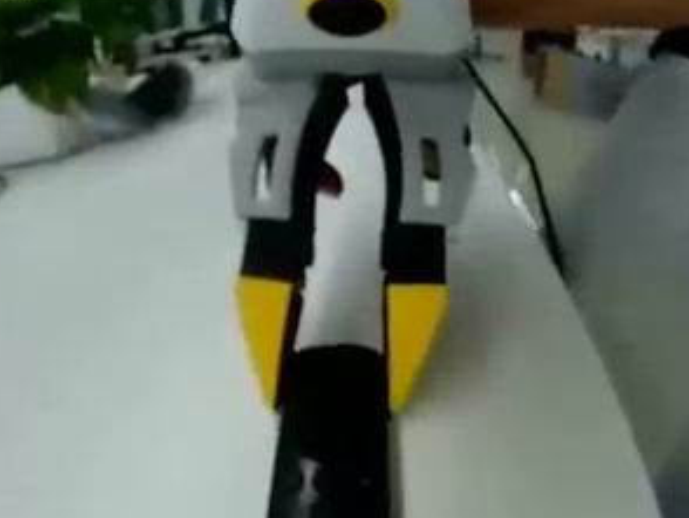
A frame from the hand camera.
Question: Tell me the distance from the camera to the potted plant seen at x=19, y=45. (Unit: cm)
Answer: Along the camera's viewing axis, the potted plant seen at x=19, y=45 is 48.2 centimetres out.

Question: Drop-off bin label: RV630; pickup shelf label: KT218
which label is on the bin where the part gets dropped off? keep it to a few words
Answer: Bin RV630

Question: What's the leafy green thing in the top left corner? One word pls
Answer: Plant

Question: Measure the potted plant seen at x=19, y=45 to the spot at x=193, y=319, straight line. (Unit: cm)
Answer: The actual distance between the potted plant seen at x=19, y=45 and the spot at x=193, y=319 is close to 50.6 centimetres.

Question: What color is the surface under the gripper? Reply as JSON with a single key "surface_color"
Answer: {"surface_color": "white"}

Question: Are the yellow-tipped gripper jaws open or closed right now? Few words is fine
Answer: Partly open, around a black object

